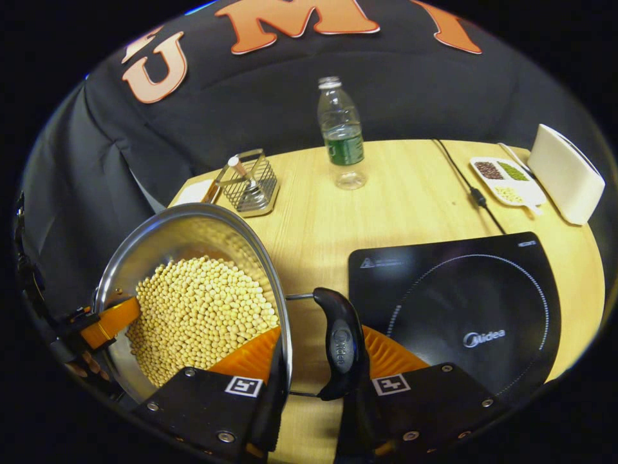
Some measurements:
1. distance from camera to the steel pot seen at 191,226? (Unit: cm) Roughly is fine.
19cm
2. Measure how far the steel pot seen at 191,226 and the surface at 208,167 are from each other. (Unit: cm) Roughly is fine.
51cm
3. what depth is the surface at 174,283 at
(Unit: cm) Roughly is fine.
21cm
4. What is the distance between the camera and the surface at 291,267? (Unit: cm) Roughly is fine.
26cm
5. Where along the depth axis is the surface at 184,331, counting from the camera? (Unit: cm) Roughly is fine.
17cm
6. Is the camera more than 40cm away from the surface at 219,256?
nope
